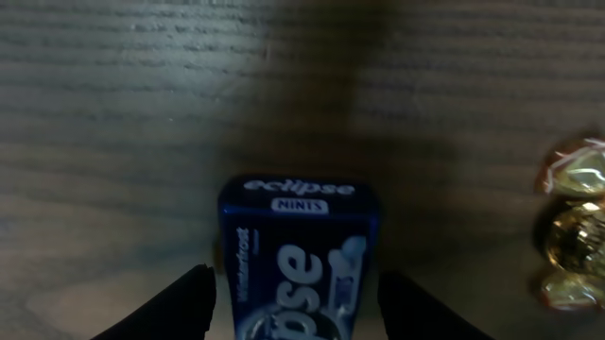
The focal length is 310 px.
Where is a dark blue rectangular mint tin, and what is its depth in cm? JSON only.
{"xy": [298, 247], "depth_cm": 7.5}
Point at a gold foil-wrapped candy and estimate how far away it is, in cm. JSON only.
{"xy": [567, 222], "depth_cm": 9.0}
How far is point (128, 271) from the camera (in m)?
0.11
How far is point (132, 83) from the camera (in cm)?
8.4
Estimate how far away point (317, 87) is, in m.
0.08
